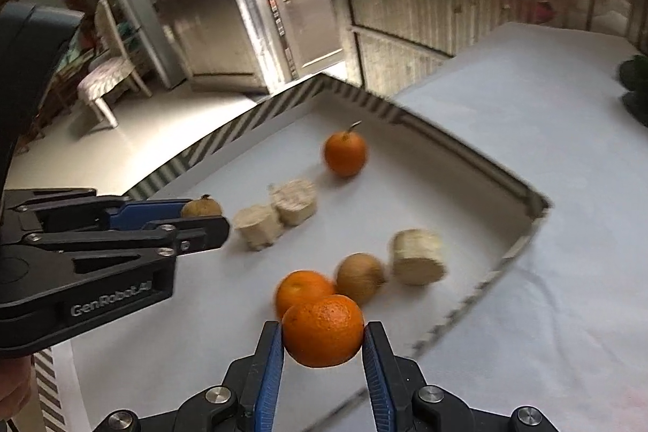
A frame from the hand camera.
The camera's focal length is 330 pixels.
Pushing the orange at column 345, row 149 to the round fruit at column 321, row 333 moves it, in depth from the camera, closer
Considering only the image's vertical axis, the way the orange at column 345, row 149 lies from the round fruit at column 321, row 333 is up.
